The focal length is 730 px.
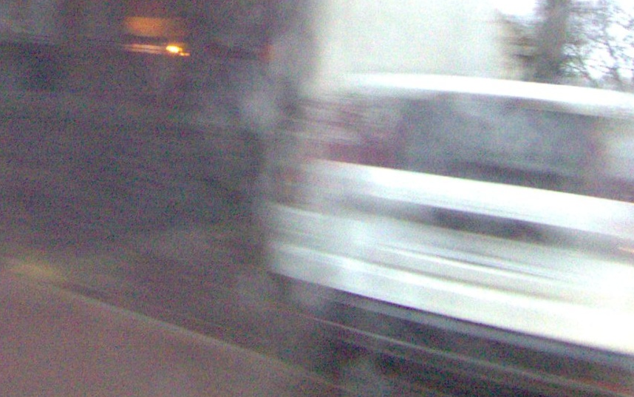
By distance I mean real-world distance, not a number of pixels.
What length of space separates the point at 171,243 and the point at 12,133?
6.91 ft

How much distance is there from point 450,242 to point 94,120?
10.3 feet

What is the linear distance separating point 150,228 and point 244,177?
196 cm

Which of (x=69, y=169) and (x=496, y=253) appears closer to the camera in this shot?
(x=496, y=253)

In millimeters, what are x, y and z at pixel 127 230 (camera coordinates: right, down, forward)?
(-1587, 269, 6003)

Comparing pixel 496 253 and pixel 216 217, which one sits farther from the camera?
pixel 216 217

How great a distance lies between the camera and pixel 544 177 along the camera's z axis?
330 centimetres

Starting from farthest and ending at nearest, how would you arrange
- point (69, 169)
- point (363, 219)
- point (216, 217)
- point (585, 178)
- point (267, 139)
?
1. point (267, 139)
2. point (216, 217)
3. point (69, 169)
4. point (363, 219)
5. point (585, 178)

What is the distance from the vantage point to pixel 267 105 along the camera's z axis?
9.07 meters

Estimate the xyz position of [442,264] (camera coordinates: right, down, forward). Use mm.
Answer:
(532, 271, 3392)

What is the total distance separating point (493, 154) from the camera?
11.1 ft

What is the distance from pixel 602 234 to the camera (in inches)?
128

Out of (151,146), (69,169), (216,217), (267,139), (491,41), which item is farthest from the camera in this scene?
(491,41)

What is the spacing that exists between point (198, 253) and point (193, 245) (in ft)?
0.36

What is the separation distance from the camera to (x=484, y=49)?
19138mm

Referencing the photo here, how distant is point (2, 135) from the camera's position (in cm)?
491

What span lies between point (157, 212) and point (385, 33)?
639cm

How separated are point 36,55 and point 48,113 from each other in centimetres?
567

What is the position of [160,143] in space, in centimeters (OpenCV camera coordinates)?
(-139, -46, 640)

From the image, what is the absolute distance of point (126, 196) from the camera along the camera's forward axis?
5.92m

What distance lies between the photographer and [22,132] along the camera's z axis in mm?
4891

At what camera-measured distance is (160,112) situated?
20.5 ft

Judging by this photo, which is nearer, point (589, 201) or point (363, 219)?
point (589, 201)
